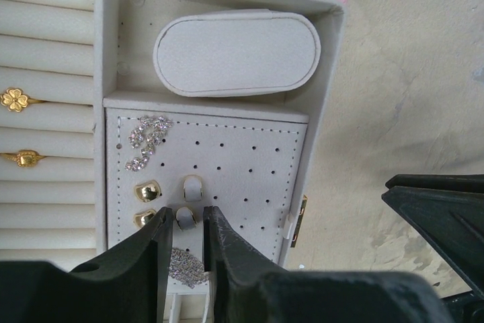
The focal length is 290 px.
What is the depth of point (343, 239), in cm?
27.4
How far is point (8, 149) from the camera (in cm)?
13.5
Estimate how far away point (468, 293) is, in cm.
32.8
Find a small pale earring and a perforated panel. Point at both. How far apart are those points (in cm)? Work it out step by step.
Small pale earring: at (185, 219), depth ≈ 15.0 cm
Perforated panel: at (255, 169), depth ≈ 14.7 cm
Gap in the image plane ≈ 4.4 cm
Depth gap = 15.0 - 14.7 = 0.3 cm
Total distance = √(gap in the image plane² + depth gap²) = √(4.4² + 0.3²) = 4.4 cm
